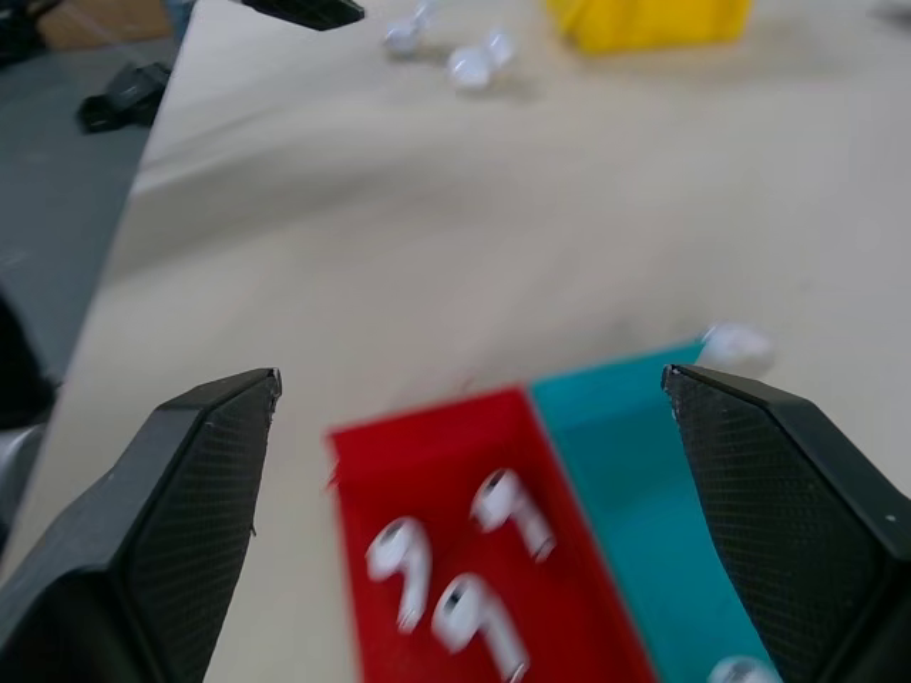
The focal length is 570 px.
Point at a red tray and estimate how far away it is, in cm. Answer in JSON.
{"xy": [498, 430], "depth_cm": 20.9}
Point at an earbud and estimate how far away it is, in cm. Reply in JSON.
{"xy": [470, 608], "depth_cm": 16.8}
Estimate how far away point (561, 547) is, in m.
0.188
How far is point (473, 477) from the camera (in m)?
0.212
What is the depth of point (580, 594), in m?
0.178
